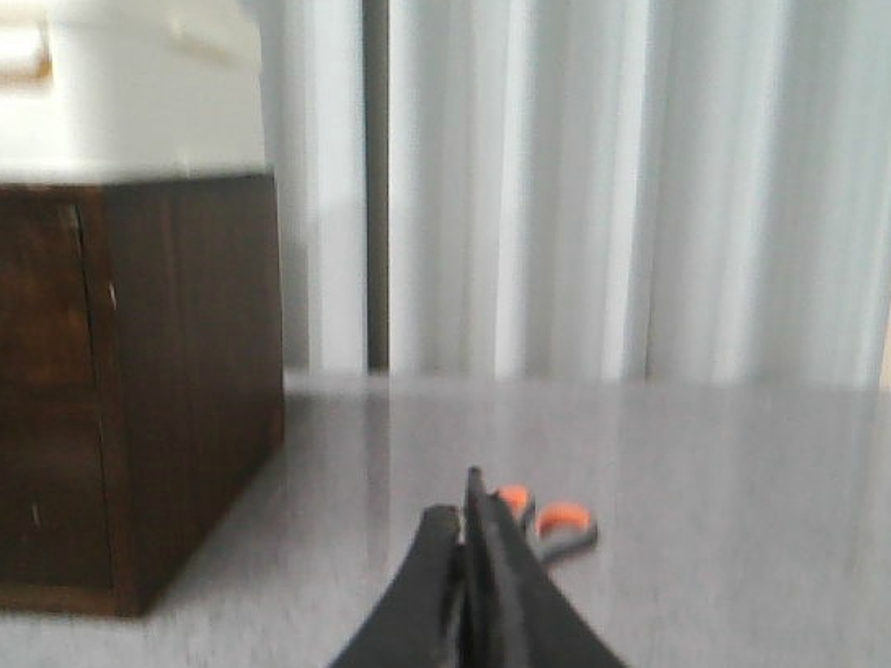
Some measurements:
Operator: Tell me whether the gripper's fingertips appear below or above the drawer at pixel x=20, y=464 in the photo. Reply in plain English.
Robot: In the photo, the gripper's fingertips are below the drawer at pixel x=20, y=464.
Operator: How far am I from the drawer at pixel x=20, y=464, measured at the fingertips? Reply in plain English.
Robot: The drawer at pixel x=20, y=464 lies roughly 343mm from the fingertips.
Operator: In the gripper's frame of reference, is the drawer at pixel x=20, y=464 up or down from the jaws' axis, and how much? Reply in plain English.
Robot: The TCP, moving up or down in the gripper's own frame to center on the drawer at pixel x=20, y=464, needs to go 118mm down.
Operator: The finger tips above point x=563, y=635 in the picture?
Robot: Yes.
